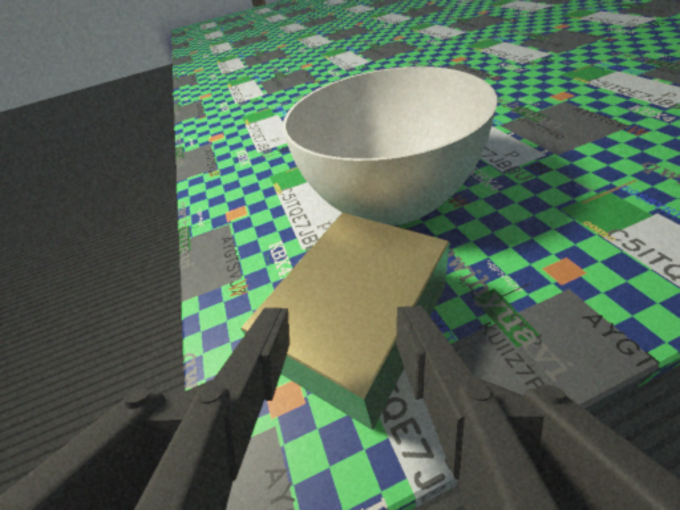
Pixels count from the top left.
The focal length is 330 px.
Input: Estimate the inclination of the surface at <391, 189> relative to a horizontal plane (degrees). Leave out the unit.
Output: 80
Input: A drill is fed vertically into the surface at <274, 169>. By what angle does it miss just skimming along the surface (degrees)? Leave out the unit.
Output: 90
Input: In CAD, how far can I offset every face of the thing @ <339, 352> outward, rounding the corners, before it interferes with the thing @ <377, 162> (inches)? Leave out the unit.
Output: 0.4
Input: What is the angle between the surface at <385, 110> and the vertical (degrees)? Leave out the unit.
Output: 17
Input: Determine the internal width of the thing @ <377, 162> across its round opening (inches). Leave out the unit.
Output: 5.7
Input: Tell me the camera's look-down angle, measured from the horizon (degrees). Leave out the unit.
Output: 45
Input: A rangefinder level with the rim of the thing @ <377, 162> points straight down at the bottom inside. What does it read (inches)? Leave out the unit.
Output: 3.0
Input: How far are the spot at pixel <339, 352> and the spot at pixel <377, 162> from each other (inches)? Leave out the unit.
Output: 4.2
